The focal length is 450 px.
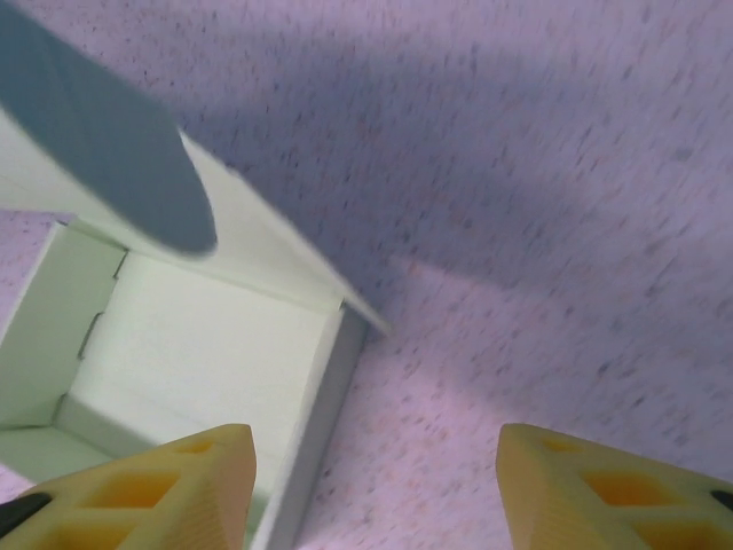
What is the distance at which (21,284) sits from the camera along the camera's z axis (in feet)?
0.867

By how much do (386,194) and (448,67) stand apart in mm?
75

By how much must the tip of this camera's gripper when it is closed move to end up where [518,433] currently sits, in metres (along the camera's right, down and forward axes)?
(0.027, -0.006, -0.010)

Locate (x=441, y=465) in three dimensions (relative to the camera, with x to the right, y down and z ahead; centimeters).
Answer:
(2.9, 7.4, 17.8)

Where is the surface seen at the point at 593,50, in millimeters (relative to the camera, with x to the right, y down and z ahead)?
(106, -108, 209)

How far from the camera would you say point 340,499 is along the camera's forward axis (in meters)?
0.185

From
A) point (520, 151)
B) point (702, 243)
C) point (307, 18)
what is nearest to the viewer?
point (702, 243)

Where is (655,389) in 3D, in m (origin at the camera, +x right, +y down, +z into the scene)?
(0.108, 0.041, 0.166)

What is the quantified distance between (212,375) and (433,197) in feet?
0.443

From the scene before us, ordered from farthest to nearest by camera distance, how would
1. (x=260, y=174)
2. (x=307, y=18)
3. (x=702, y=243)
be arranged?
(x=307, y=18) > (x=260, y=174) > (x=702, y=243)

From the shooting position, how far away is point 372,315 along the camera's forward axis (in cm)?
19.1

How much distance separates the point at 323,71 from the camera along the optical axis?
0.813 feet

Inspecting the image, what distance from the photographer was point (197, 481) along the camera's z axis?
0.223 feet

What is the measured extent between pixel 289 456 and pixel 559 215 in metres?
0.146

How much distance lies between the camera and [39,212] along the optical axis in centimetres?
27.6

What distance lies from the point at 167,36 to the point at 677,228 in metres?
0.311

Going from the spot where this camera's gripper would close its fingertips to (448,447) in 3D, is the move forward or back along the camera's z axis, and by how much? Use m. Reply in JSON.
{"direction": "forward", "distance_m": 0.087}

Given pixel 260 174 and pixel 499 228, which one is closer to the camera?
pixel 499 228

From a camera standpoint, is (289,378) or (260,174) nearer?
(289,378)

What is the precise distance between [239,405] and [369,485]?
0.070 meters

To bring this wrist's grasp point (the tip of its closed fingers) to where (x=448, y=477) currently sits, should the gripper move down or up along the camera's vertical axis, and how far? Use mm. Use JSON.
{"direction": "down", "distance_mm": 44}

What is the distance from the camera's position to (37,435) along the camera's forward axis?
8.54 inches

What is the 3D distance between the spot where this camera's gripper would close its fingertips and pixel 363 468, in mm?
103

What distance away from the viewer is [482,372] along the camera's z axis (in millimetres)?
184

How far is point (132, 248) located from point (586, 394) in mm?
235

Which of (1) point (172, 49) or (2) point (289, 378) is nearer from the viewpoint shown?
(2) point (289, 378)

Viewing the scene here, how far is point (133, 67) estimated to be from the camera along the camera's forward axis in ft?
0.952
